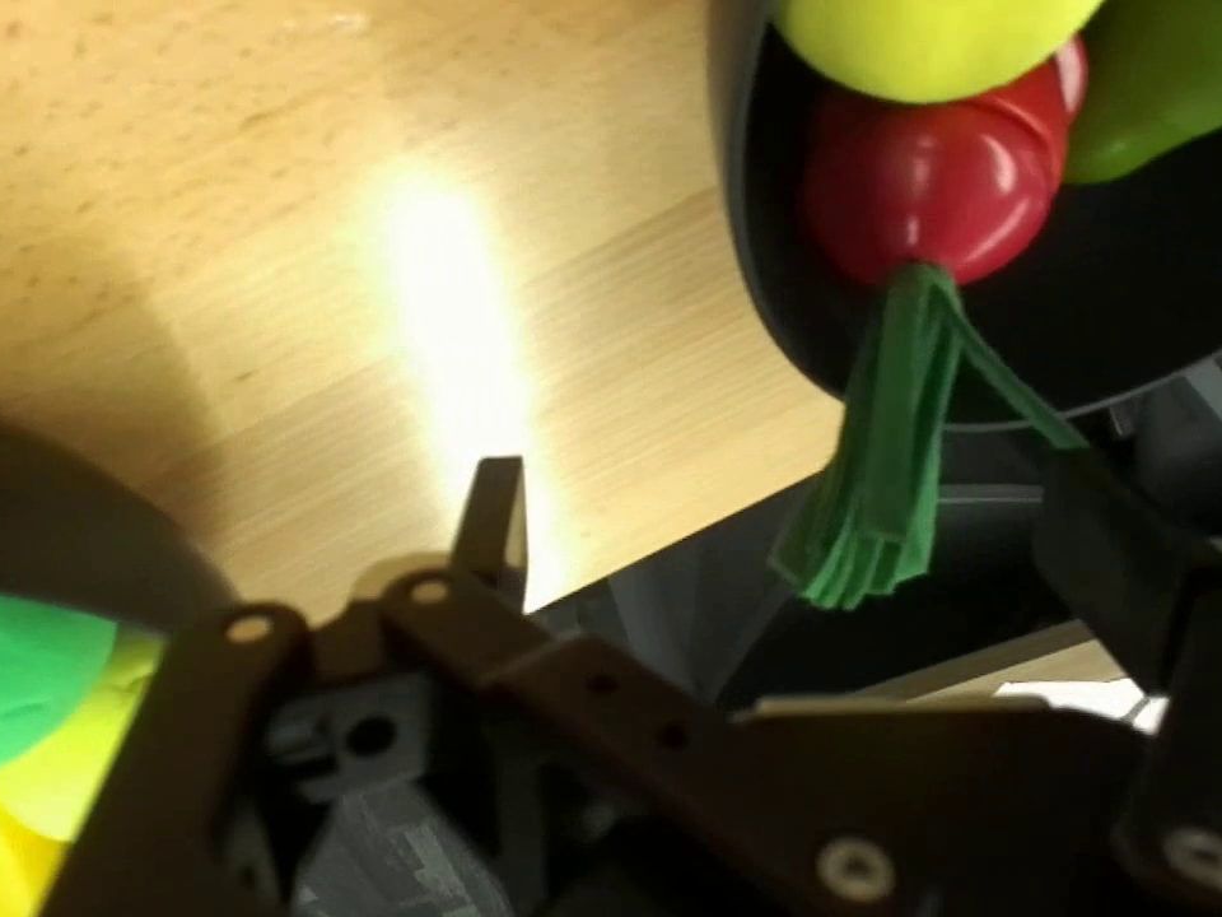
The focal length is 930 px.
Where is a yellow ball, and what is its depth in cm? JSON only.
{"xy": [904, 49], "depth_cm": 14.4}
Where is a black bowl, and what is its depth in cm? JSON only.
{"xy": [1186, 250], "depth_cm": 22.8}
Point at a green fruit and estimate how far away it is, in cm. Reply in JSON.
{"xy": [1204, 61], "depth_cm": 17.4}
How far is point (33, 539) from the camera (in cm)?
17.4
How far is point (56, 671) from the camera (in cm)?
17.7
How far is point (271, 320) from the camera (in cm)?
21.2
